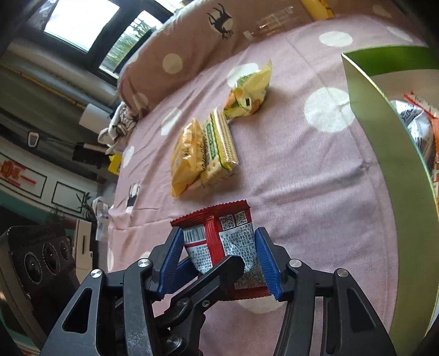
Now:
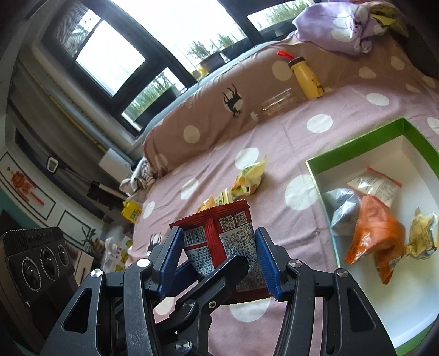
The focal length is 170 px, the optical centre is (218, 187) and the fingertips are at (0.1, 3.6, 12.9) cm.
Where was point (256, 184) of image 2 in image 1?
[259, 99]
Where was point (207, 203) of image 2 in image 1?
[189, 128]
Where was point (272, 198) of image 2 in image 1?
[285, 117]
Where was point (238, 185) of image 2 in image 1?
[233, 102]
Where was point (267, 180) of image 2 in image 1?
[274, 94]
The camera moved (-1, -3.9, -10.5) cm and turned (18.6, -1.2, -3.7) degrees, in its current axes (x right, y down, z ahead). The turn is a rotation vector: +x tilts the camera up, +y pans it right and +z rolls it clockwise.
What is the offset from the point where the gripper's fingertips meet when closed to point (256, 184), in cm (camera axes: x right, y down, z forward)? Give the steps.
In image 1: (259, 99)
Lens distortion: too large to triangulate
Depth by eye ≈ 33.5 cm
Right of the camera = (x − centre x) × depth / focal length = (256 − 218) × 33.5 / 170 = 7.5 cm
Down from the camera = (y − centre y) × depth / focal length = (184 − 187) × 33.5 / 170 = -0.6 cm
Offset = (right, down, depth) − fingertips = (7.5, -0.6, 33.5) − (0.1, 3.6, 12.9) = (7.4, -4.2, 20.6) cm
Would closing now pinch that exact spot? no
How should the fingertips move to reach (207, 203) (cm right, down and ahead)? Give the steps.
In image 1: (189, 128)
Lens distortion: too large to triangulate
Depth by eye ≈ 34.1 cm
Right of the camera = (x − centre x) × depth / focal length = (207 − 218) × 34.1 / 170 = -2.2 cm
Down from the camera = (y − centre y) × depth / focal length = (203 − 187) × 34.1 / 170 = 3.2 cm
Offset = (right, down, depth) − fingertips = (-2.2, 3.2, 34.1) − (0.1, 3.6, 12.9) = (-2.3, -0.4, 21.2) cm
Would closing now pinch that exact spot? no
